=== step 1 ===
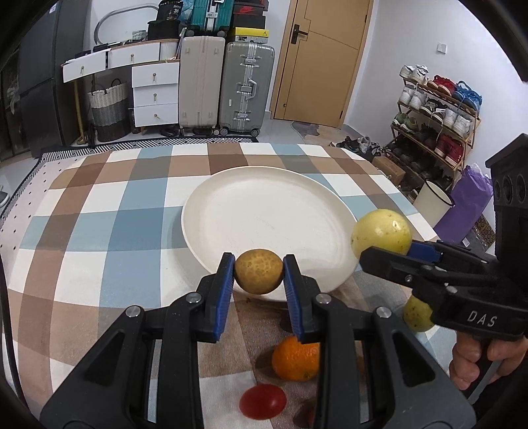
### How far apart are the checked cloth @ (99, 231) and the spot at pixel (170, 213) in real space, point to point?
Roughly 0.11 m.

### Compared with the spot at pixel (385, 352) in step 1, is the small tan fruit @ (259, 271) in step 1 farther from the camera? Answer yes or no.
Yes.

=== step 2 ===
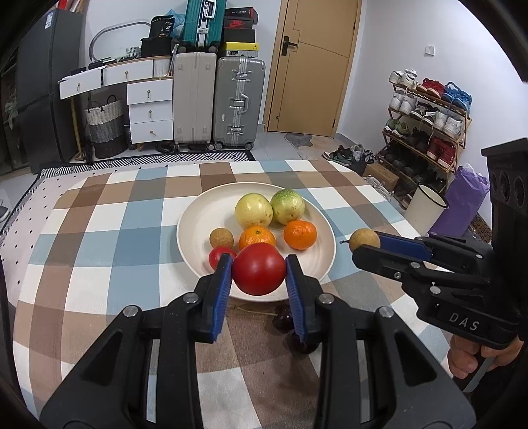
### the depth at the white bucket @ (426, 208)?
Roughly 1.03 m.

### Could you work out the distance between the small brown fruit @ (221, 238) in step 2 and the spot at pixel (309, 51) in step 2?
Roughly 2.71 m.

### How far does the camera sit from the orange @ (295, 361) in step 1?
Roughly 0.12 m.

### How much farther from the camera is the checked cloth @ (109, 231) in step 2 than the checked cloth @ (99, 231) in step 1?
0.05 m.

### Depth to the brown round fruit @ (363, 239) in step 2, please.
Roughly 0.14 m.

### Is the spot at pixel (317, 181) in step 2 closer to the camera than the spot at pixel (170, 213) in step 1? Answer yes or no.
No.

